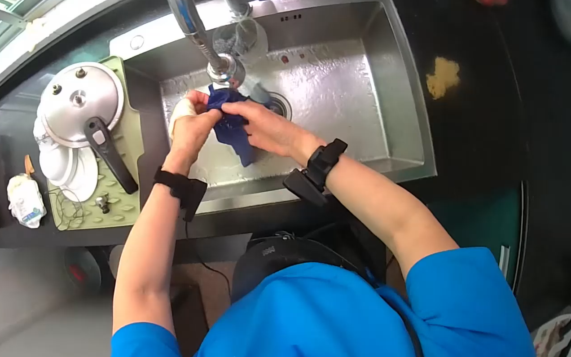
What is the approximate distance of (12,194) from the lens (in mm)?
507

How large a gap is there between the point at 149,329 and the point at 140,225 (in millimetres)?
145

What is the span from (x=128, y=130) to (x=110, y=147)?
0.06 meters

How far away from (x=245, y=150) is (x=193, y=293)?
1069 mm

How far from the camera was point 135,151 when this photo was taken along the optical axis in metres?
0.53

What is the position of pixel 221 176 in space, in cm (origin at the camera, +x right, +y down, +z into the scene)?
(-16.9, -0.6, 72.5)

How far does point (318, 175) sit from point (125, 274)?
11.88 inches

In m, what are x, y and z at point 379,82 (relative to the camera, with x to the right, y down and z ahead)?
(0.254, -0.248, 0.666)

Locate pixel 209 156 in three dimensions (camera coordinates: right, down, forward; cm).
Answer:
(-20.4, -6.0, 72.3)

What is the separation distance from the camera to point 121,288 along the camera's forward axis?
0.28 m

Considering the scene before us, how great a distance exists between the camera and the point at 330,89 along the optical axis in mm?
701

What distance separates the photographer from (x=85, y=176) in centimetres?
52.0

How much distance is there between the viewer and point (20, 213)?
50.6 cm

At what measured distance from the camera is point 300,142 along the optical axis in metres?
0.40

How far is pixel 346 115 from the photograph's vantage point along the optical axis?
2.304 feet

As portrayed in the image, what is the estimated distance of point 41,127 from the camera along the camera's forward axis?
0.43m
